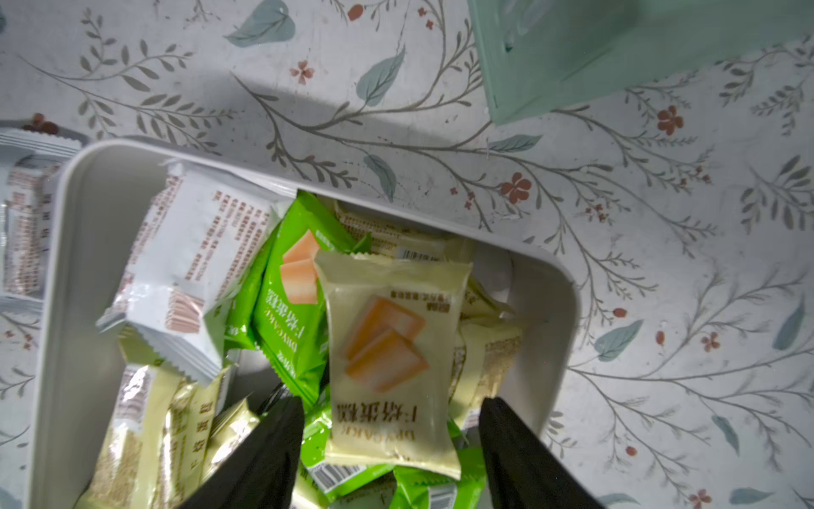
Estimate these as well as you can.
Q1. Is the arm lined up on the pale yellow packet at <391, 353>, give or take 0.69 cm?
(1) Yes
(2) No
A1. 2

